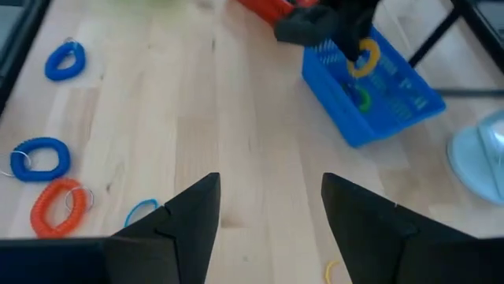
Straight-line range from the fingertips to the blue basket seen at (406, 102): thirty centimetres.
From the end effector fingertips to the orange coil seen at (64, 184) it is twenty-four centimetres.
